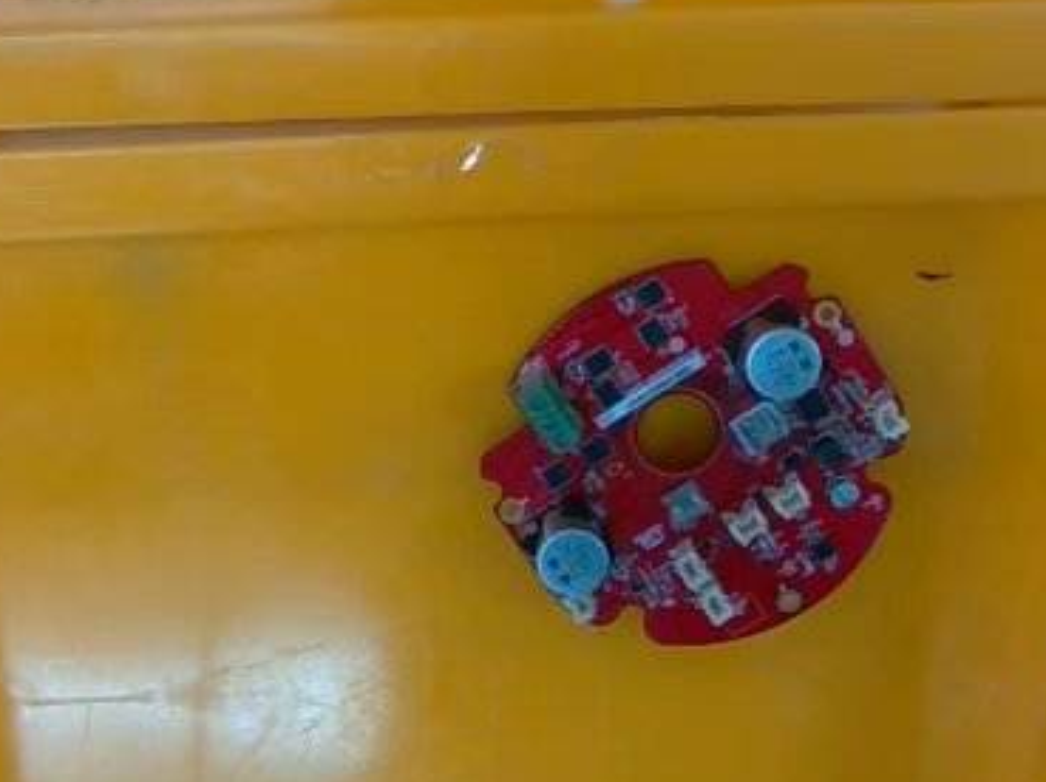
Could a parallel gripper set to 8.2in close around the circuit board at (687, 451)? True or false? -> True
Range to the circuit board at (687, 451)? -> 26.2cm
